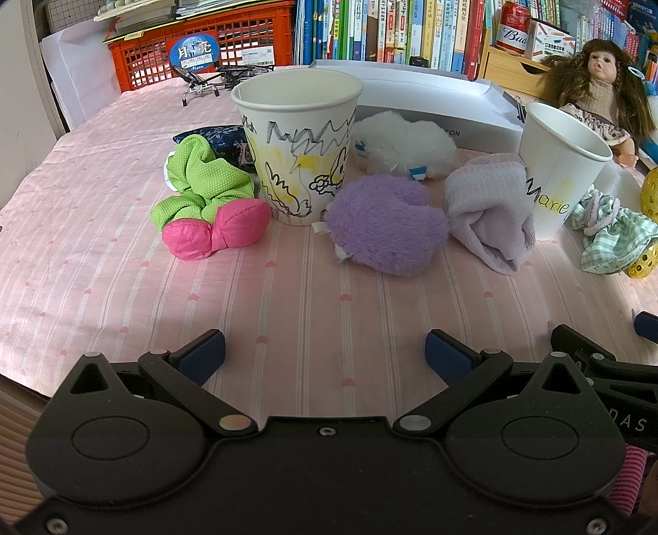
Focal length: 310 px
Query: Tell me if pixel (x=234, y=331) is nearer to the camera than 30 centimetres. Answer yes or no.
Result: yes
Query: Depth estimate for pixel (x=394, y=167), please. Measure in centimetres. Number only.
Result: 22.3
Query: How much distance separates the camera from pixel (x=335, y=324) (centimetres)? Number only.
Result: 15.9
Query: Estimate the distance that separates pixel (x=582, y=297) and pixel (x=394, y=167). Measure in centimetres. Number only.
Result: 17.6
Query: What distance separates pixel (x=71, y=315) from pixel (x=335, y=324) (centimetres)? Number only.
Result: 17.9
Query: quick check: pixel (x=578, y=154) or pixel (x=582, y=297) closer to cam?
Result: pixel (x=578, y=154)
Query: depth from camera for pixel (x=322, y=186)
Measure in centimetres. Number only.
Result: 18.5
